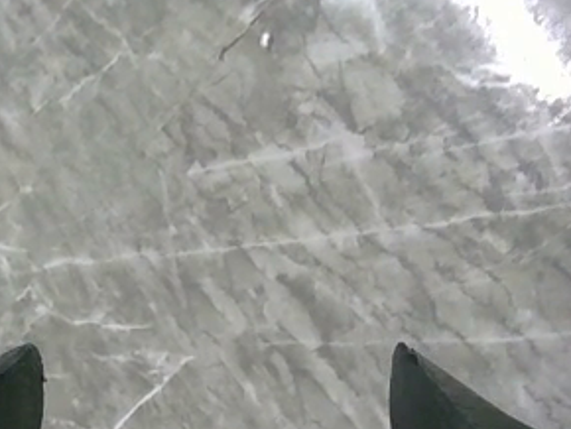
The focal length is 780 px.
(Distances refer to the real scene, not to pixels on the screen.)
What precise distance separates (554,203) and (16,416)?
0.137 m

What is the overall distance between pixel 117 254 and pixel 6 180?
8.5 centimetres

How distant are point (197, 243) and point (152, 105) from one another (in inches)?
2.10

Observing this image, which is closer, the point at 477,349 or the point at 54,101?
the point at 477,349

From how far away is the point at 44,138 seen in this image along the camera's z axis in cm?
33.5

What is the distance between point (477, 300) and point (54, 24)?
20.4cm

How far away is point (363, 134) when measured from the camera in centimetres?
23.0

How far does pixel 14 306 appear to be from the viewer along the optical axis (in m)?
0.383

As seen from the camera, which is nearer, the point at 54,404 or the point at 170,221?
the point at 170,221

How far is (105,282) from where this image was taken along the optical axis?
0.328m

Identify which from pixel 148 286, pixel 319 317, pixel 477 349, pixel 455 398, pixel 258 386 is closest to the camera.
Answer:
pixel 455 398

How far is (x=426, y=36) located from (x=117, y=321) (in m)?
0.185

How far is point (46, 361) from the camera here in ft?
1.230

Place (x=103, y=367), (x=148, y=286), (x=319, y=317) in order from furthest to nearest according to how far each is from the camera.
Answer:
(x=103, y=367) → (x=148, y=286) → (x=319, y=317)

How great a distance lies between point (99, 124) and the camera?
0.309 metres

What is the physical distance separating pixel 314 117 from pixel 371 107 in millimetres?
21

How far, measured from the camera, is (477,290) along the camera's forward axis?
21.6 cm

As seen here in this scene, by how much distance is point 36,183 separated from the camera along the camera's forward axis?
34.8 cm

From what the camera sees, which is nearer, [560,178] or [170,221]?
[560,178]

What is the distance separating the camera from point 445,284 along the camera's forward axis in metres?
0.221

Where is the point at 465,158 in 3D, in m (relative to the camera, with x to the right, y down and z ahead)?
(0.048, -0.015, 0.211)

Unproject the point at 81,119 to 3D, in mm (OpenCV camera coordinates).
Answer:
(-84, -39, 315)

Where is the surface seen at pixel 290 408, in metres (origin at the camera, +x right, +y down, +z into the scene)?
(0.001, 0.069, 0.271)
